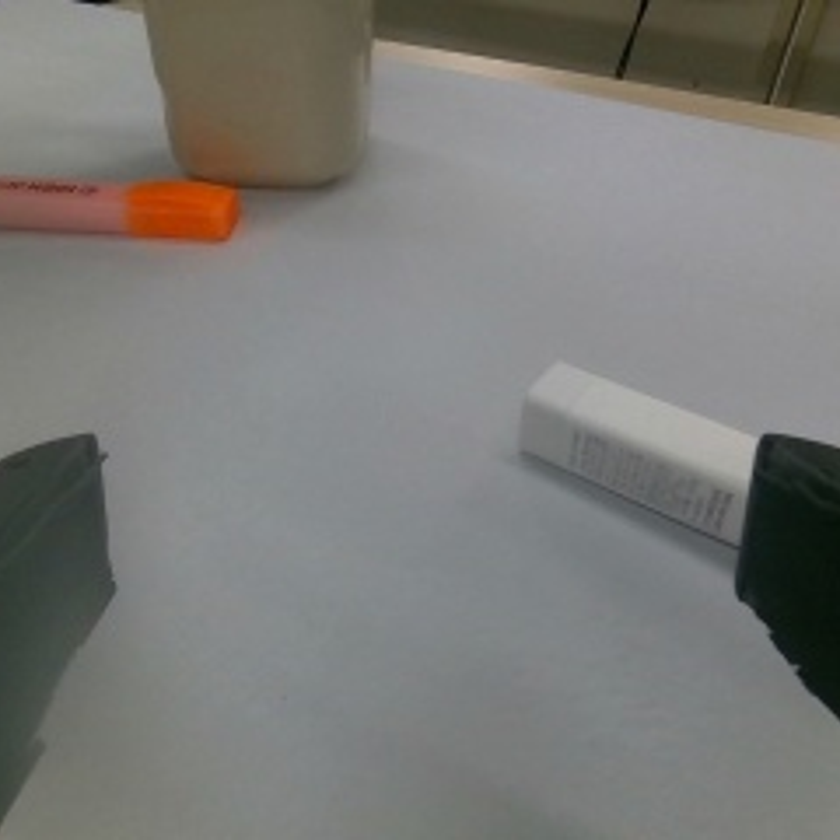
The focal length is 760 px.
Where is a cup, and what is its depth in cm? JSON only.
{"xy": [260, 61], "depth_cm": 27.6}
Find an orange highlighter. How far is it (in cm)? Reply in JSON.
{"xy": [152, 208], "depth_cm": 28.8}
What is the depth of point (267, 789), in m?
0.14
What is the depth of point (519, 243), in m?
0.28
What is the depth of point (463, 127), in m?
0.37
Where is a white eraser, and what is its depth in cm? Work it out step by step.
Pixel: (659, 453)
Edges: (623, 494), (659, 400)
Span in the image = √((659 − 623)² + (494 − 400)²) = 101 px
Real span ≈ 2.4 cm
Depth = focal length × real span ÷ span in the image = 760 × 2.4 ÷ 101 = 18.1 cm
